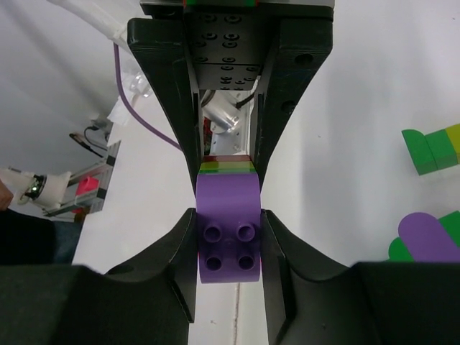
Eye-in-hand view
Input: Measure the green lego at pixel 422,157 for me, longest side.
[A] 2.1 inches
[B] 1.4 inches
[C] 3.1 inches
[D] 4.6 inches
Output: A
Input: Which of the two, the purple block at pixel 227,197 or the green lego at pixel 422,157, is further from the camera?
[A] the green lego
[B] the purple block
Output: A
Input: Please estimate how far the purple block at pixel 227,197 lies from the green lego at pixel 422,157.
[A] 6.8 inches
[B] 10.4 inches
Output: B
